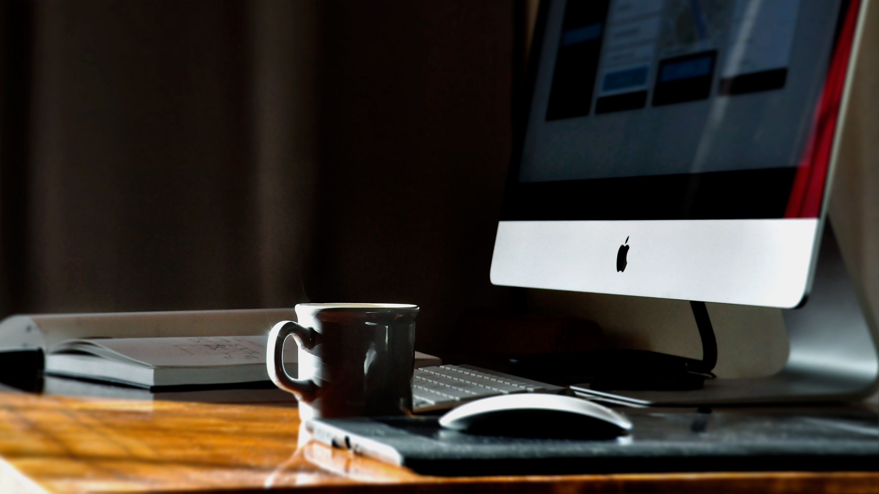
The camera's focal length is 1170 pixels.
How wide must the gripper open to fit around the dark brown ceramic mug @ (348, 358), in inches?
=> around 3.8 inches
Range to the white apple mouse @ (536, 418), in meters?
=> around 0.677 meters
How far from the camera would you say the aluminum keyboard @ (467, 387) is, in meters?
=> around 0.861 meters
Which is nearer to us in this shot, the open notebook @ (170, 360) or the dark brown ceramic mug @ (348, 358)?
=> the dark brown ceramic mug
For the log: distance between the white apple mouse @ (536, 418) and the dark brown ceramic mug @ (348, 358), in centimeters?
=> around 14.4 centimeters
